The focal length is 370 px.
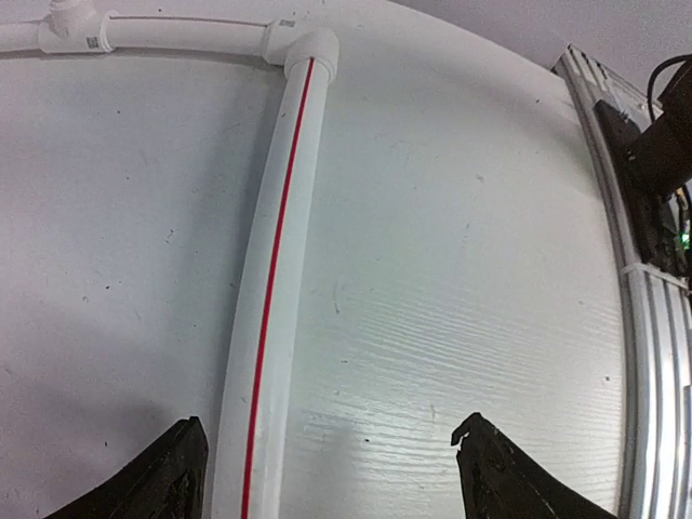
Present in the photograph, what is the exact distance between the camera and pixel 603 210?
0.251 meters

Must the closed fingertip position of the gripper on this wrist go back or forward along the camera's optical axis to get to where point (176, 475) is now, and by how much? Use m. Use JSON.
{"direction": "back", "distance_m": 0.023}

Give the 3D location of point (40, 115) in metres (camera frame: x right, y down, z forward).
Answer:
(-0.203, -0.094, 0.184)

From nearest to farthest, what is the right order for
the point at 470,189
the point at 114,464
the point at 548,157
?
1. the point at 114,464
2. the point at 470,189
3. the point at 548,157

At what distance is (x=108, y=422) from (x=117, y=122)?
17.2 centimetres

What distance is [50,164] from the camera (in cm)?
17.0

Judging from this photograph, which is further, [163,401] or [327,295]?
[327,295]

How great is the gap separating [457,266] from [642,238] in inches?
7.18

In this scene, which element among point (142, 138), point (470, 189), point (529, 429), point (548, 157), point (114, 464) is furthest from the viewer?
point (548, 157)

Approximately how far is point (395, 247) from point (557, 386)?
124mm

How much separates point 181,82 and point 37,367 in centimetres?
19.3

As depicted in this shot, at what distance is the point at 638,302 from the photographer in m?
0.206

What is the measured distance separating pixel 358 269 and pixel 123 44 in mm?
237

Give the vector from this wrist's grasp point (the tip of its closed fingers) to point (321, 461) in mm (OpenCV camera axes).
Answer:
(-7, 36, 44)

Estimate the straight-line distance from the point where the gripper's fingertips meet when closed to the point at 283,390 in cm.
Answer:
4.9

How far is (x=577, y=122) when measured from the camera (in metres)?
0.303

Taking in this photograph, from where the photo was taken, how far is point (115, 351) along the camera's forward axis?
139 mm

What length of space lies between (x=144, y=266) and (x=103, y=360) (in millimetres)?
49

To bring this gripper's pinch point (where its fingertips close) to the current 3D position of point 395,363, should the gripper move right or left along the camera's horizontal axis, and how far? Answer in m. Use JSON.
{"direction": "right", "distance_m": 0.027}

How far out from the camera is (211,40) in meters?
0.218

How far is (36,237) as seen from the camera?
0.151 m

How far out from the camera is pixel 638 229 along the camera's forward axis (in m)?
0.230

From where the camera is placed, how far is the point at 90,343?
0.451 feet

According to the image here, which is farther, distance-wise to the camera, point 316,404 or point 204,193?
point 204,193

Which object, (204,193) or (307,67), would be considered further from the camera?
(307,67)

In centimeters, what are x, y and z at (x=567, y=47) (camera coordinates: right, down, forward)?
(28.0, -25.0, 33.9)

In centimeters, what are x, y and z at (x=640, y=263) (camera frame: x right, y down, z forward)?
(23.7, 0.8, 21.9)
